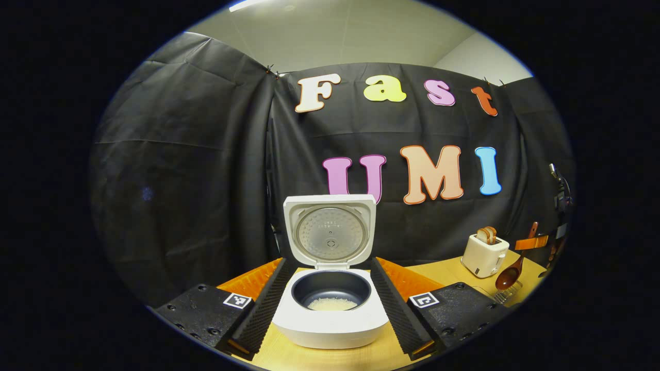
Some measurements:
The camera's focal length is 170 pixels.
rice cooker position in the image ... (330, 288)
